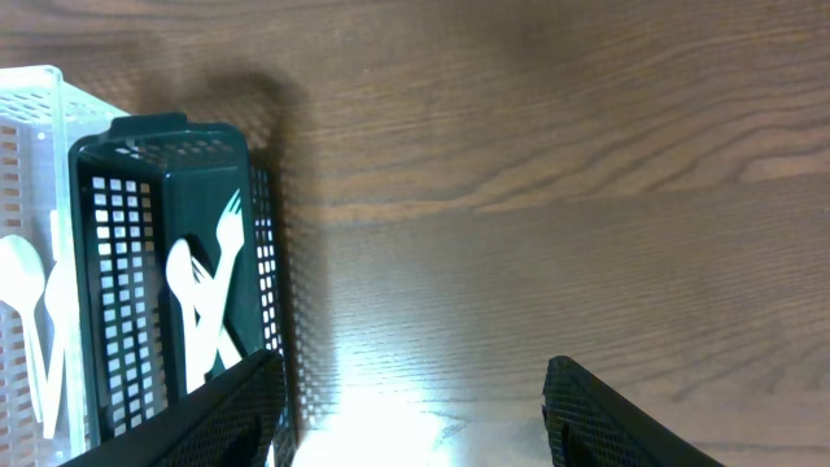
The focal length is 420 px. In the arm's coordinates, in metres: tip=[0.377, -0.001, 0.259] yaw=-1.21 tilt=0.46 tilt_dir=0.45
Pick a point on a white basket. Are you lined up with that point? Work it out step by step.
White basket: pixel (53, 114)
Where the gripper would land: (426, 281)
Gap right in the picture: about -0.259 m
Gap up in the picture: about 0.119 m
Picture right, in the arm's axes = (cos(yaw), sin(yaw)) = (cos(-1.21), sin(-1.21)) = (0.353, -0.936)
Picture up, in the arm's axes = (-sin(yaw), cos(yaw)) = (0.936, 0.353)
Move = gap right * picture right + gap up * picture up = -0.259 * (0.353, -0.936) + 0.119 * (0.936, 0.353) = (0.020, 0.284) m
Target = tip + move = (0.377, -0.001) + (0.020, 0.284) = (0.397, 0.283) m
Length of the move = sqrt(0.020^2 + 0.284^2) = 0.285 m
Lined up (within 0.02 m)? 0.285 >= 0.02, so no
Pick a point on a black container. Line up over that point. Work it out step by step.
Black container: pixel (160, 170)
Where the gripper would land: (426, 281)
Gap right in the picture: about -0.228 m
Gap up in the picture: about 0.092 m
Picture right, in the arm's axes = (cos(yaw), sin(yaw)) = (cos(-1.21), sin(-1.21)) = (0.353, -0.936)
Picture up, in the arm's axes = (-sin(yaw), cos(yaw)) = (0.936, 0.353)
Move = gap right * picture right + gap up * picture up = -0.228 * (0.353, -0.936) + 0.092 * (0.936, 0.353) = (0.006, 0.246) m
Target = tip + move = (0.377, -0.001) + (0.006, 0.246) = (0.383, 0.245) m
Length of the move = sqrt(0.006^2 + 0.246^2) = 0.246 m
Lined up before moving (within 0.02 m)? 0.246 >= 0.02, so no
